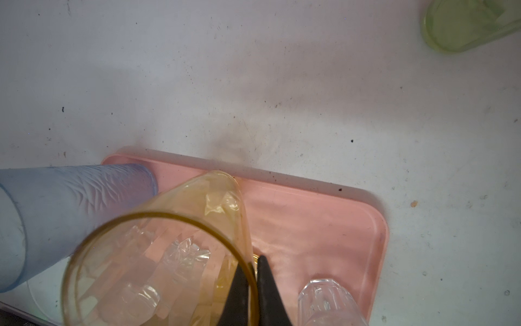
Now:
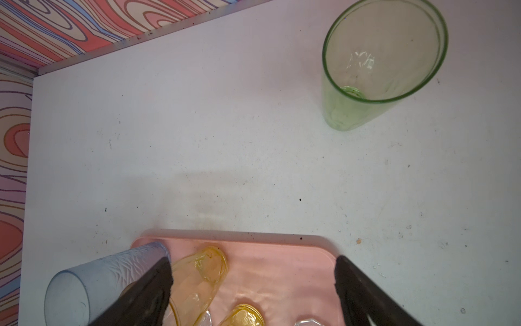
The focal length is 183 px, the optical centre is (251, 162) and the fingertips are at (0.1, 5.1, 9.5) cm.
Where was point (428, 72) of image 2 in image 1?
out of view
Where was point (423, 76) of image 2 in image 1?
out of view
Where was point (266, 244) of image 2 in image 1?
[293, 190]
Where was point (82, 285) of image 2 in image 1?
[10, 200]
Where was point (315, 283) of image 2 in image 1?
[345, 243]
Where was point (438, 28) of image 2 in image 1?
out of view
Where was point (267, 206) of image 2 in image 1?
[303, 142]
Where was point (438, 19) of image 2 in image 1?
out of view
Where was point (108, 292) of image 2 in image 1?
[62, 216]
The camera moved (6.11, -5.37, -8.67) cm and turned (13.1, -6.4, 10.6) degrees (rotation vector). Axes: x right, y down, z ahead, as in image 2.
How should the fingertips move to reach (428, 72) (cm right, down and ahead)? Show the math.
In image 1: out of view, so can't triangulate
Estimated depth ~ 13.7 cm
Right of the camera ~ 13.3 cm
Down from the camera ~ -6.3 cm
From the fingertips = (right, down, depth) - fingertips = (13.3, -6.3, 13.7) - (0.1, 5.1, 9.5) = (13.2, -11.4, 4.2) cm
Between the fingers? no
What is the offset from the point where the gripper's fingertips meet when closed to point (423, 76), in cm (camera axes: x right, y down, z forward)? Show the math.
In image 1: out of view, so can't triangulate
Estimated depth ~ 14.0 cm
Right of the camera ~ 13.2 cm
Down from the camera ~ -6.2 cm
From the fingertips = (right, down, depth) - fingertips = (13.2, -6.2, 14.0) - (0.1, 5.1, 9.5) = (13.1, -11.3, 4.5) cm
Between the fingers? no
